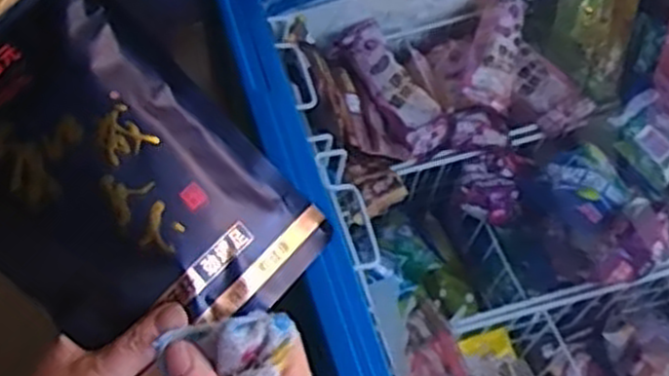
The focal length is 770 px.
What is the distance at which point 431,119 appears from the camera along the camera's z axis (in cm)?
92.2

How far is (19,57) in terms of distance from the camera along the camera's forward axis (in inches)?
16.62

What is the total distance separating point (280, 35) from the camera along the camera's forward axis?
0.925 m

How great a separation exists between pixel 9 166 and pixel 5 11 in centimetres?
9.7

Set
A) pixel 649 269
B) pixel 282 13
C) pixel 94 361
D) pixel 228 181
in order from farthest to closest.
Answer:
pixel 282 13 → pixel 649 269 → pixel 228 181 → pixel 94 361

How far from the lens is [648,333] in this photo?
90.7 centimetres

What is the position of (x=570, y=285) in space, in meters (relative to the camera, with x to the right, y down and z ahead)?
(0.238, 0.098, 0.831)

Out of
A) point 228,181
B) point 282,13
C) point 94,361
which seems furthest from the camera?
point 282,13

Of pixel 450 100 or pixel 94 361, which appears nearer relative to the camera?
pixel 94 361

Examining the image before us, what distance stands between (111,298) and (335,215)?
0.359 meters

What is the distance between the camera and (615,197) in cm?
85.4

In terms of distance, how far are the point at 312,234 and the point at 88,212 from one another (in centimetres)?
12.8

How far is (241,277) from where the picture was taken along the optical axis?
1.391ft

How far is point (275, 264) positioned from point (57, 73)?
163mm

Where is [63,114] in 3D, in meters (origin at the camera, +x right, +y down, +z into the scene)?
(-0.150, -0.041, 0.417)

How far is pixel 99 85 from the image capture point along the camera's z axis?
0.427 meters

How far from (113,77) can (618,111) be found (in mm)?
650

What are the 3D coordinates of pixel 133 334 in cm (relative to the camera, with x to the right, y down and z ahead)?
(-10.6, 7.7, 40.8)

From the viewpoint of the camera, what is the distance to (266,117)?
78.7cm

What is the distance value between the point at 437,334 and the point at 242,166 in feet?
1.009

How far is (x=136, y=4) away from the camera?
48.86 inches

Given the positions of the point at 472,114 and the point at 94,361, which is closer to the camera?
the point at 94,361
